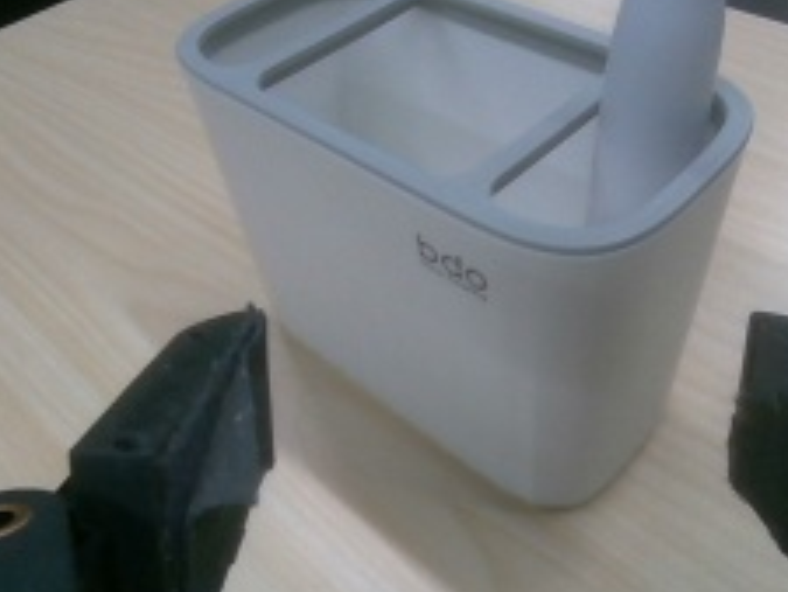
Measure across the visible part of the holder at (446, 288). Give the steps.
Real span: about 12.4 cm
Edges: (362, 383), (504, 6)
Span in pixels = sqrt((504 - 362)^2 + (383 - 6)^2) = 403 px
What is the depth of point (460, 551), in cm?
22.4
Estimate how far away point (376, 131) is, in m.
0.27
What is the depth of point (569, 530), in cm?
22.6
